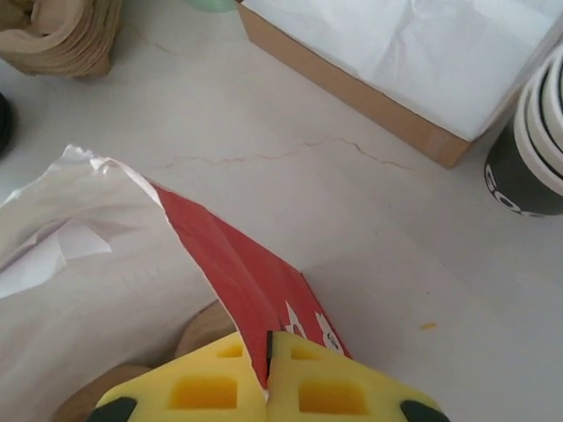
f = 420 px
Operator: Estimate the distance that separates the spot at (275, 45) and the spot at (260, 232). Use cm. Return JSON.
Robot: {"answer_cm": 15.4}
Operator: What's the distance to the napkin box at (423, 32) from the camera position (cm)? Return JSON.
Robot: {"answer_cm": 30.2}
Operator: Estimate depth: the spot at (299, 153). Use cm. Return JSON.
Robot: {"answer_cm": 34.6}
